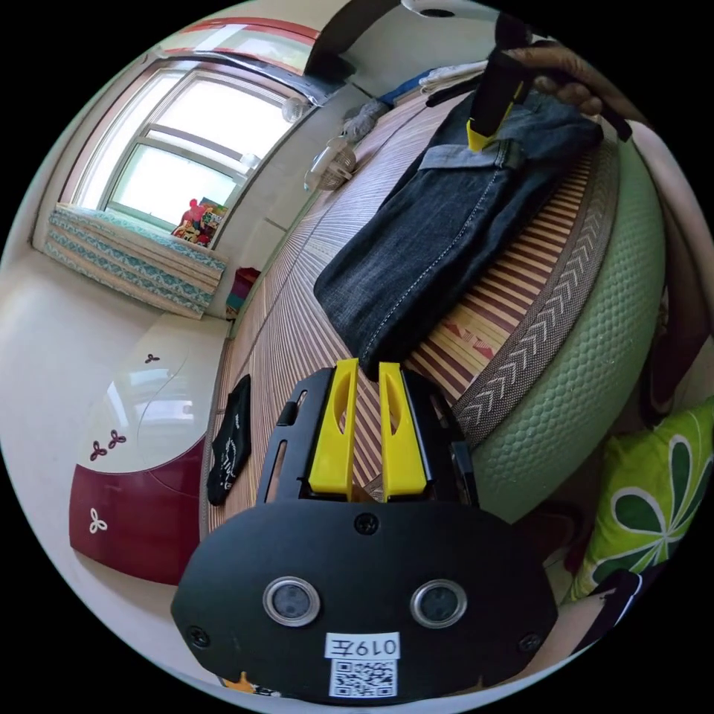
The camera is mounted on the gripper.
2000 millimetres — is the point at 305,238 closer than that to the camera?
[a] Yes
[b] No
a
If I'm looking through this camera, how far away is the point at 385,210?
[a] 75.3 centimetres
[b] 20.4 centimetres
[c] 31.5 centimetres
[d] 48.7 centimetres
c
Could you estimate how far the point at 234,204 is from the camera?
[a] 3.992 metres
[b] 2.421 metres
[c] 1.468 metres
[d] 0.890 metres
c
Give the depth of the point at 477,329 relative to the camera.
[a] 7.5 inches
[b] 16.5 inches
a
